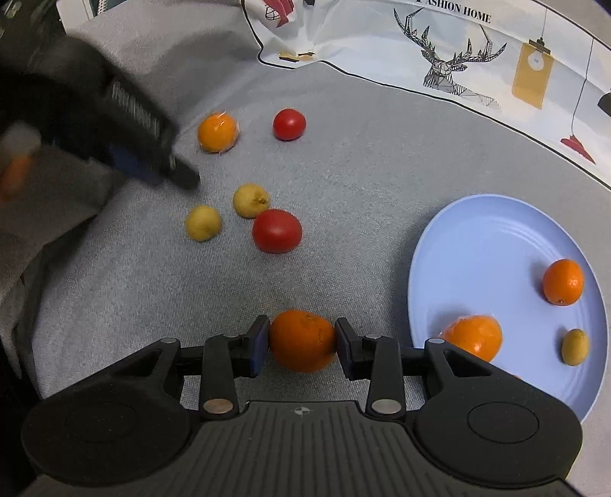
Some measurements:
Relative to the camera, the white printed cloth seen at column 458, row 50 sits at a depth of three hundred thirty millimetres.
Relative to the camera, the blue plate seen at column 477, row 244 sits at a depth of one hundred ninety-eight millimetres.
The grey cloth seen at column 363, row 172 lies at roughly two hundred forty-four millimetres from the camera.
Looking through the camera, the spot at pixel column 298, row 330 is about one hundred twenty-five millimetres away.
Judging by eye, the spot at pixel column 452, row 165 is two hundred forty-six millimetres from the camera.
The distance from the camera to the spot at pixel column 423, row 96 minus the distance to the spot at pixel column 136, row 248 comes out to ninety-five millimetres.
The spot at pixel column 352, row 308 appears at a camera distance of one hundred eighty-five millimetres.
